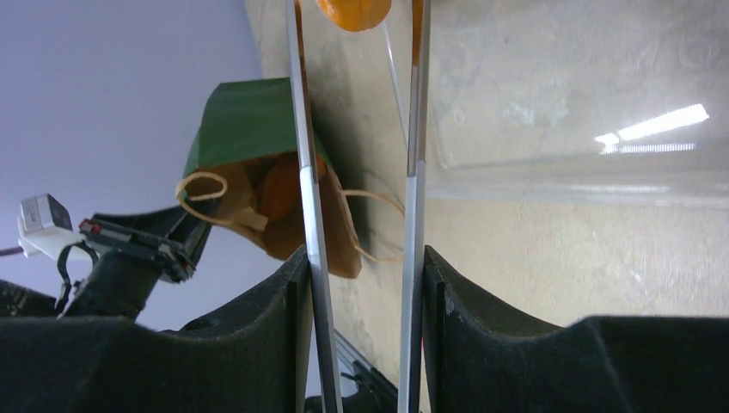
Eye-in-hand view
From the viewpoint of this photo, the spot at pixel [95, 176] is 67 centimeters away.
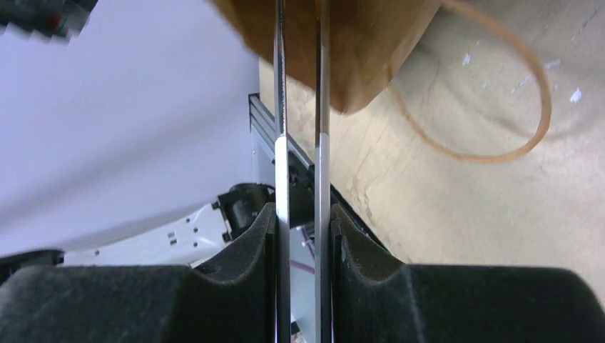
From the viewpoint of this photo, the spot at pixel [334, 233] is 11 centimeters away.
